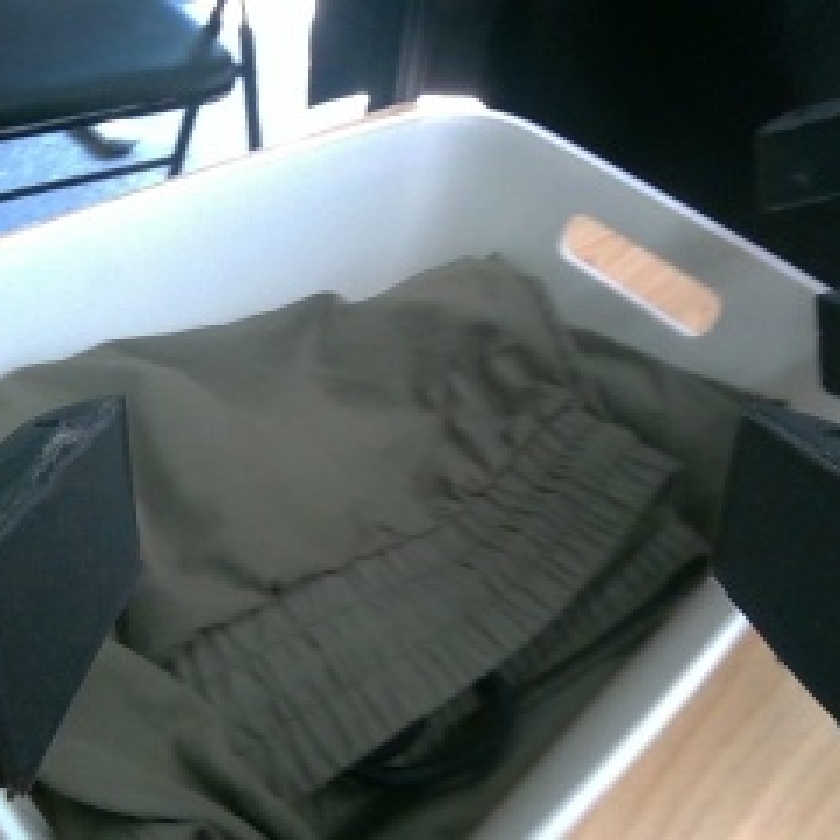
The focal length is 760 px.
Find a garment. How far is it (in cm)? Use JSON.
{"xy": [421, 523], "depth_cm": 24.9}
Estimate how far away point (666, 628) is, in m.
0.229
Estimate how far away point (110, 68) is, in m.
0.865
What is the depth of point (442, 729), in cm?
21.2
